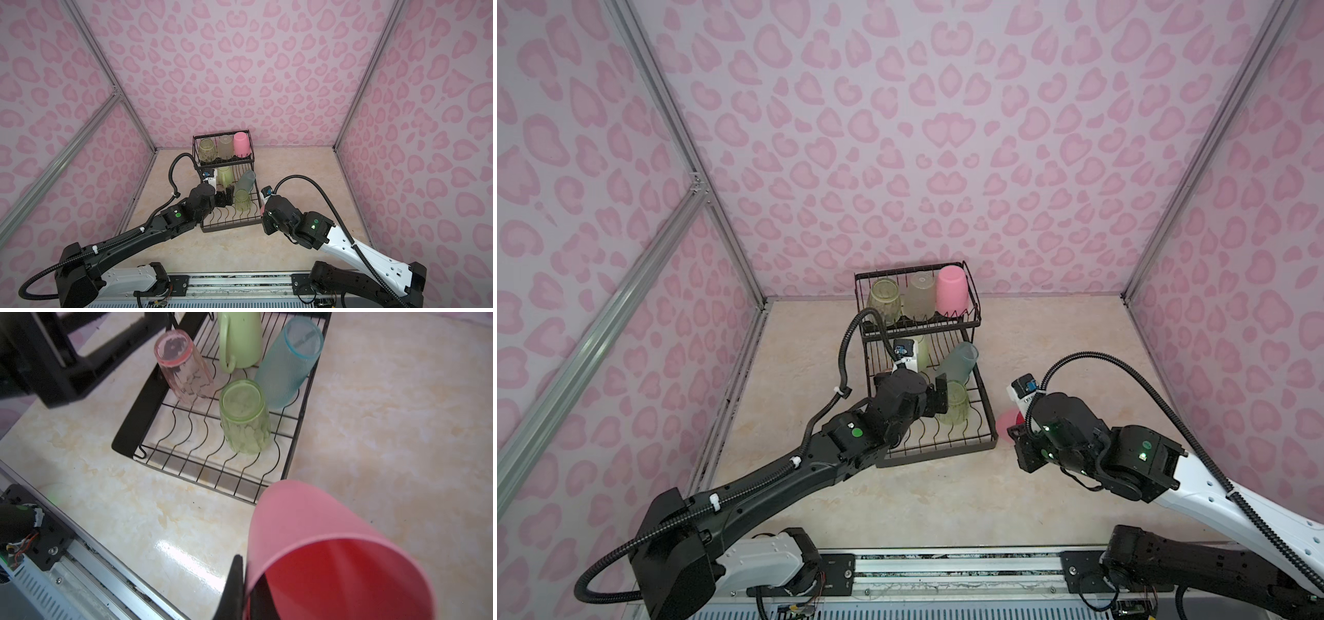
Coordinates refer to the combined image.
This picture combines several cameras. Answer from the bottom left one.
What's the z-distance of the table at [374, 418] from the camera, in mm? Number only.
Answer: 320
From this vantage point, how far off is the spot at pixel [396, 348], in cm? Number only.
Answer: 35.6
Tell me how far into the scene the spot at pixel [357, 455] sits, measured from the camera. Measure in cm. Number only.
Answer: 30.5
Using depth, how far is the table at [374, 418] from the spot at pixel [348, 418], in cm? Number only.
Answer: 4.4
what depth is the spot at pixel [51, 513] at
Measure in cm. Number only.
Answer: 33.6
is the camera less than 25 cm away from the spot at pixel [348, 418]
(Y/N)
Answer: N
